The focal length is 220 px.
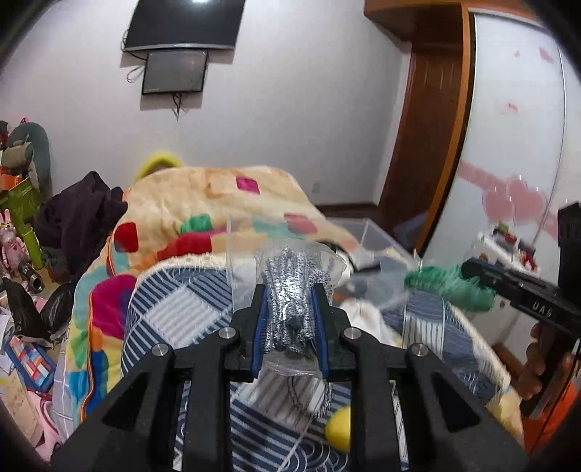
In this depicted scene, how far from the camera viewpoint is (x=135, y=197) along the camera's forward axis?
60.0 centimetres

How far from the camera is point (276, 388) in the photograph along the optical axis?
7.15 inches

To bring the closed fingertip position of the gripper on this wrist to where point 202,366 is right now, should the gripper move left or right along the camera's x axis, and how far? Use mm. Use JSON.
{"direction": "left", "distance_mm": 28}

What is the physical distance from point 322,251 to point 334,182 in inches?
80.02

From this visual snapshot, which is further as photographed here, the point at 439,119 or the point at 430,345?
the point at 439,119

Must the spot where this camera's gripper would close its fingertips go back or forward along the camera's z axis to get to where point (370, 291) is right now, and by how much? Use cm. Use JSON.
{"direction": "forward", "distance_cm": 12.6}

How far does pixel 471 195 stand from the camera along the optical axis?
0.969m

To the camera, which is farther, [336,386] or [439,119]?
[439,119]

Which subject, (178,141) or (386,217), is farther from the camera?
(386,217)

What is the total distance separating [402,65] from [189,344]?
2724mm

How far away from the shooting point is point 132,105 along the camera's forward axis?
3.130 ft

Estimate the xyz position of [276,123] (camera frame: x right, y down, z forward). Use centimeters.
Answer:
(-10.6, -82.9, 150.7)

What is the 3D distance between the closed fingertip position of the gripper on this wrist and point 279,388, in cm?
12.7

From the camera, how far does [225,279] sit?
1.017 ft

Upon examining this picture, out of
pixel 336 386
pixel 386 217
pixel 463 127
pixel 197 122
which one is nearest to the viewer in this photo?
pixel 336 386

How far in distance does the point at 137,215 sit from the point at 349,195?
6.749 ft

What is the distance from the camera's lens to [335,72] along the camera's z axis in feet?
4.760

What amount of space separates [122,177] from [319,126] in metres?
1.552

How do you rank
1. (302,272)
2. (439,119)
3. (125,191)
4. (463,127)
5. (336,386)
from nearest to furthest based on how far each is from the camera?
(302,272) < (336,386) < (125,191) < (463,127) < (439,119)

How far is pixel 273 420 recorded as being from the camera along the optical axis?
0.150 m

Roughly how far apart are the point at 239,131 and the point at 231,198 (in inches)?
38.23

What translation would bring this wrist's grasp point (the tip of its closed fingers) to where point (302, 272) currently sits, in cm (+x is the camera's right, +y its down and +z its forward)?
(0.7, -1.1, 0.9)

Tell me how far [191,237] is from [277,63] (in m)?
1.455

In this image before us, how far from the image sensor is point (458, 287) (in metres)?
0.163

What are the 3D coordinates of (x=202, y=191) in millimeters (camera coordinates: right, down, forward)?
(-294, -146, 689)

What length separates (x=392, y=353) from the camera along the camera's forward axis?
67 millimetres

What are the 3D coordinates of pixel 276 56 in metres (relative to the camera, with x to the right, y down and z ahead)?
(-0.104, -1.266, 1.203)
